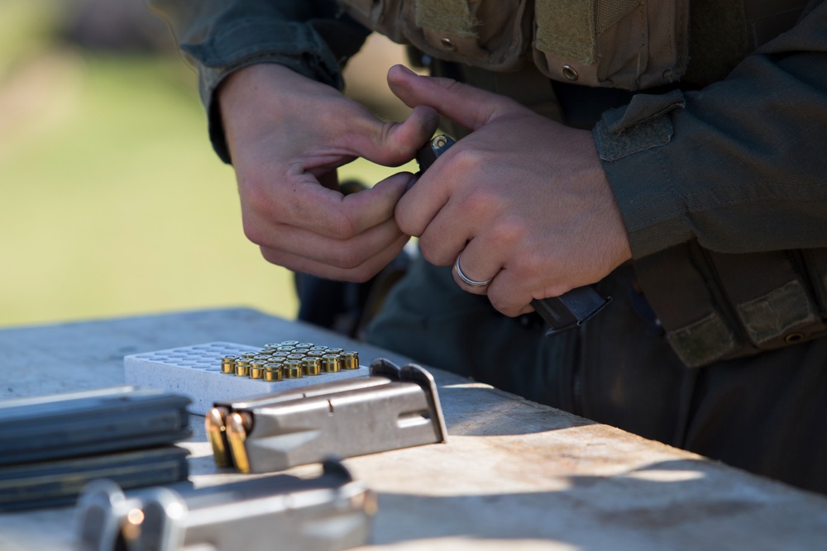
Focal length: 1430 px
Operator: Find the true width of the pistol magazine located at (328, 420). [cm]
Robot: Around 3.5 cm, I'd say.
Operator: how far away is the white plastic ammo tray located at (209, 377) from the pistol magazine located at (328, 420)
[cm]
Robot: roughly 10.7 cm
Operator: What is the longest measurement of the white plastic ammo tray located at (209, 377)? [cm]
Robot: I'd say 13.1 cm.
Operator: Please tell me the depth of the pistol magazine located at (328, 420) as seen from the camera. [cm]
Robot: Maybe 67.7 cm.
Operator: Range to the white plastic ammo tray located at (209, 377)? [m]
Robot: About 0.759 m.
